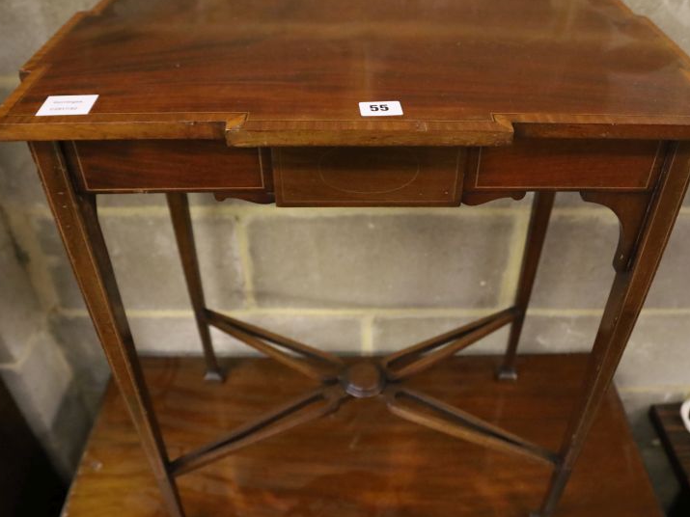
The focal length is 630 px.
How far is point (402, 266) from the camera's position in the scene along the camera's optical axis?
1.21 meters

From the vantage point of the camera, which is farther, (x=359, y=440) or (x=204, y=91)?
(x=359, y=440)

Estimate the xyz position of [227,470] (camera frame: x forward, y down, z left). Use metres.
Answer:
(1.13, 0.38, 0.21)

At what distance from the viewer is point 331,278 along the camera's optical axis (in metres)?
1.22

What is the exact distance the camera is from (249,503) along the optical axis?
1080 millimetres

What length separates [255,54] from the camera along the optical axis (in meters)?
0.70

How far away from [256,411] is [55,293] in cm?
46

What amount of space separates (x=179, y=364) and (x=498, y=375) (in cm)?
67

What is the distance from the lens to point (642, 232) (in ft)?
2.23

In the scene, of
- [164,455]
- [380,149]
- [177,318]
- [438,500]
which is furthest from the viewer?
[177,318]

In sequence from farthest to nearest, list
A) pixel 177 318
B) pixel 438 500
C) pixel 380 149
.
pixel 177 318
pixel 438 500
pixel 380 149

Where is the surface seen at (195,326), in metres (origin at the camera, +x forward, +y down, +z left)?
(1.32, 0.14, 0.31)

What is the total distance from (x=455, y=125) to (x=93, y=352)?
1.06 meters

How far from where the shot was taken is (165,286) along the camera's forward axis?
4.10 feet

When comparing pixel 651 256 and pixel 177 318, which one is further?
pixel 177 318

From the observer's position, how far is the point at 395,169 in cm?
62

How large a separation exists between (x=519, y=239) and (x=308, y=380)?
1.68 ft

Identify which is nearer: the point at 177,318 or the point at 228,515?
the point at 228,515

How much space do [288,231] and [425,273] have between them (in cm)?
28

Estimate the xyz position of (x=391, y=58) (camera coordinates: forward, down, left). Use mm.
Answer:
(685, -222, -51)

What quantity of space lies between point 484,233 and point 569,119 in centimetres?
59

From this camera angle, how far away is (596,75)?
2.15ft

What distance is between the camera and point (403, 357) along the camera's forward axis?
1.10m
